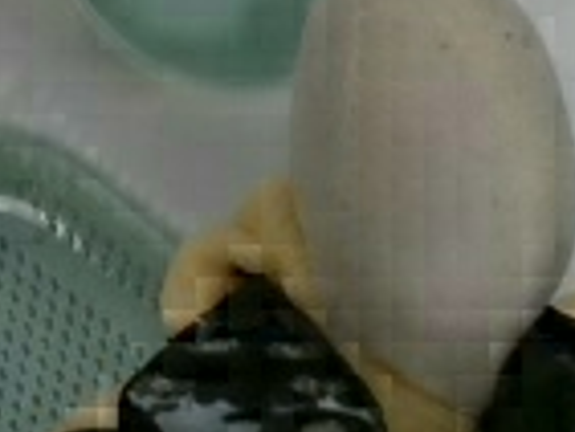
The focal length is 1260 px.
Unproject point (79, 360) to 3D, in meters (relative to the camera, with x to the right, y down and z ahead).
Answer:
(-0.072, 0.051, 0.439)

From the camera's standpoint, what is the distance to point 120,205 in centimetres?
43.8

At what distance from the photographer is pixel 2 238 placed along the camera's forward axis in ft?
1.44

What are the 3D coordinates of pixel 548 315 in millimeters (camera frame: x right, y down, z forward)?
(31, 12, 158)

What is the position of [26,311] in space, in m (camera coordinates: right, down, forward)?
(-0.091, 0.034, 0.439)

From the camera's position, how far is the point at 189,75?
0.43 meters

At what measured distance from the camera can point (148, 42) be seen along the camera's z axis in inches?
17.06

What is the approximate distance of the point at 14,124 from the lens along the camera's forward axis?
0.44m

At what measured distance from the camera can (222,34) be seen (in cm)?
43.6

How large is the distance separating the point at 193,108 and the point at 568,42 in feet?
0.44

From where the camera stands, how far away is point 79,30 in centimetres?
44.4

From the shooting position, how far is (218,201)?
1.457 feet

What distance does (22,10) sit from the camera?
44.3 cm
